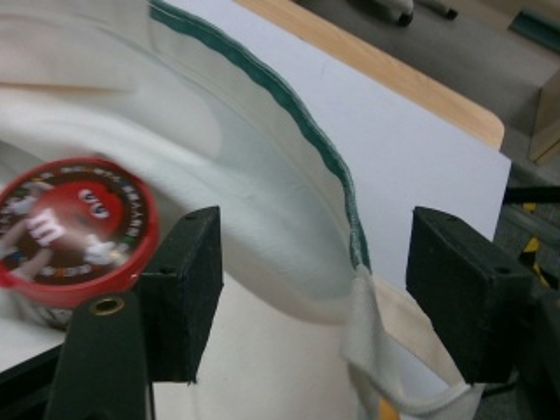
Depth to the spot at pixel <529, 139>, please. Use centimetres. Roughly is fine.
~146 centimetres.
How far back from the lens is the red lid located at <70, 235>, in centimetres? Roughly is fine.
~15 centimetres.
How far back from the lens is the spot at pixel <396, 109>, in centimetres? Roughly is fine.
~37 centimetres.
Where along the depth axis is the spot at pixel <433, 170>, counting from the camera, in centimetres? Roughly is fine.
~33 centimetres.
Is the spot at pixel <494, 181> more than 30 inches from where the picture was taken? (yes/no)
No.
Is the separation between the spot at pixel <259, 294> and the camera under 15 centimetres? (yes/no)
No.
